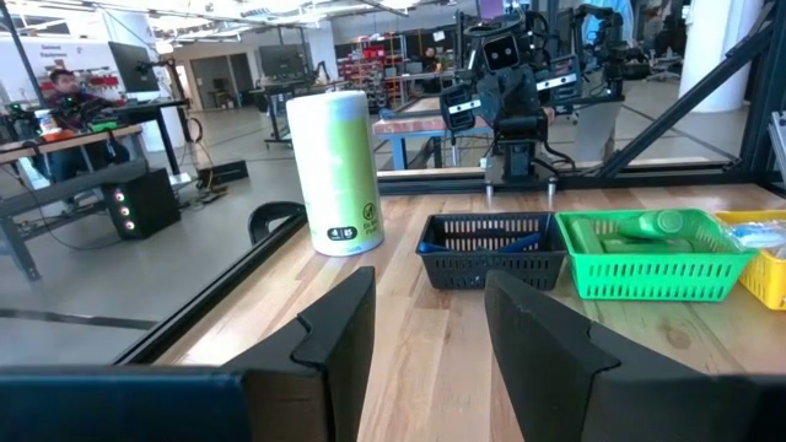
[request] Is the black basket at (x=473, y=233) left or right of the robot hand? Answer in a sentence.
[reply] The answer is right.
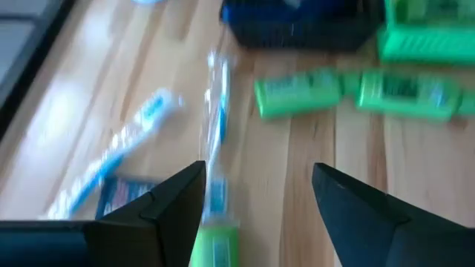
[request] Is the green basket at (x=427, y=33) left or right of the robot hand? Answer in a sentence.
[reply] The answer is right.
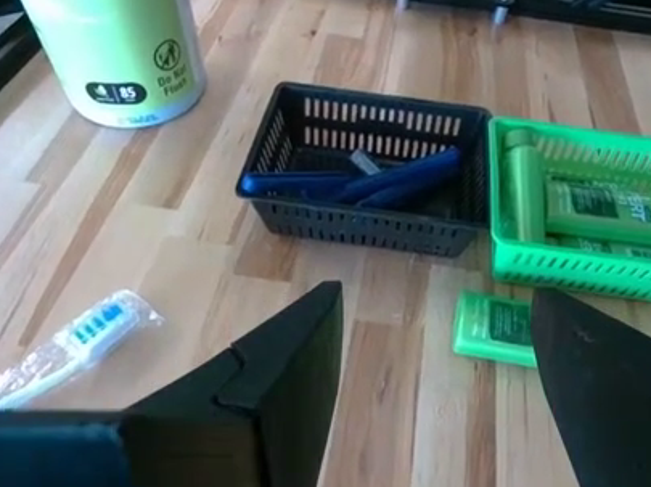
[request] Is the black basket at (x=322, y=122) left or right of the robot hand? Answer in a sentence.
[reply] The answer is left.
